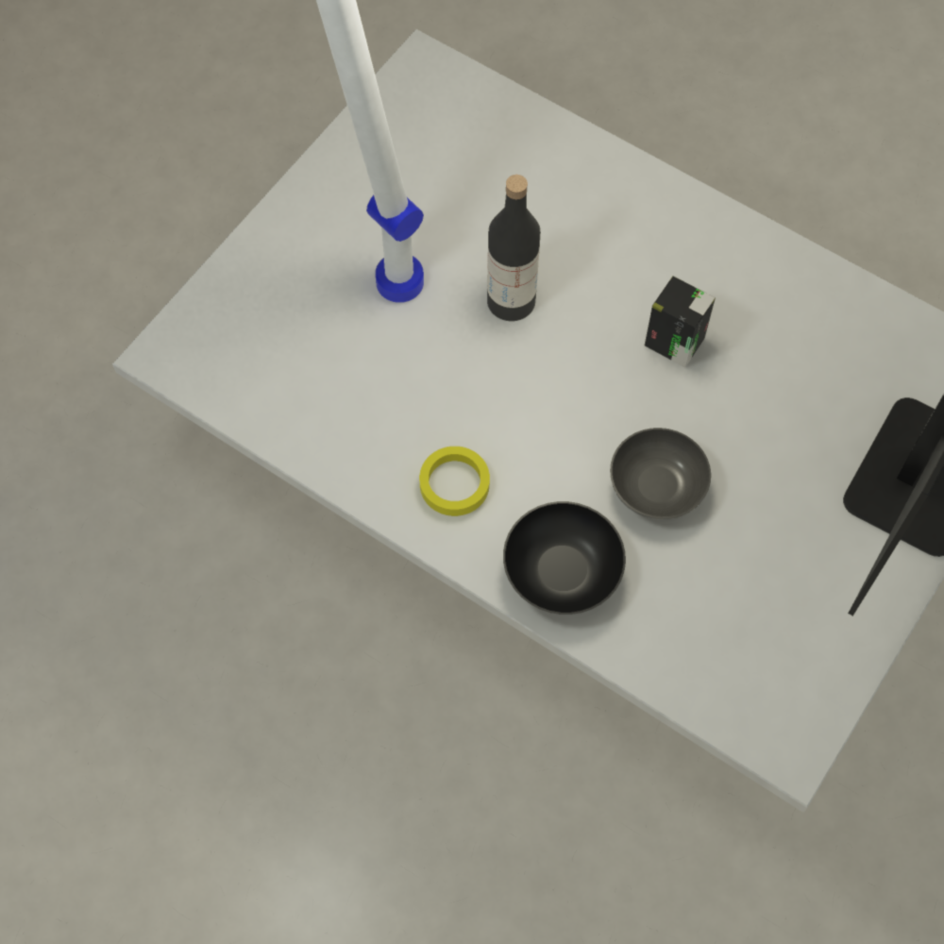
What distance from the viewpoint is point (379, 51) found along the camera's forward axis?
3470mm

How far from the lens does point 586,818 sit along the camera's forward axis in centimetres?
271.8

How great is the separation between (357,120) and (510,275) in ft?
1.26

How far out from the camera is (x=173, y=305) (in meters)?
2.42

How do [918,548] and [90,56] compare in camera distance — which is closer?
[918,548]

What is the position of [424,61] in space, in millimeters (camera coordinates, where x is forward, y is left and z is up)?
(2634, 80, 692)

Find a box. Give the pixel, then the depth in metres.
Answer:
[679, 321], 2.279 metres

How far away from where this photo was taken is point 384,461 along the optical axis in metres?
2.30

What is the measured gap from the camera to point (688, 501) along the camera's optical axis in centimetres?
226.0

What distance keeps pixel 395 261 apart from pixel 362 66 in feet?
1.55

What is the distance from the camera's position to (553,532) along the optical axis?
224.3 cm

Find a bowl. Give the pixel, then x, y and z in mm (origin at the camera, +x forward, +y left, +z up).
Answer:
[564,558], at (2231, -132, -123)

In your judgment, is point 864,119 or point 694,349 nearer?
point 694,349

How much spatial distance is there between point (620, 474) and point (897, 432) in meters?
0.42

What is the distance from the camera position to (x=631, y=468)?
2.29 metres

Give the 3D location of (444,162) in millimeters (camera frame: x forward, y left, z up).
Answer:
(2542, 45, 503)

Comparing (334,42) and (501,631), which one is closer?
(334,42)

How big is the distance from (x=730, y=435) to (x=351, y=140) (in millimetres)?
797

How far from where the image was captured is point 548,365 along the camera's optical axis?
7.792 feet
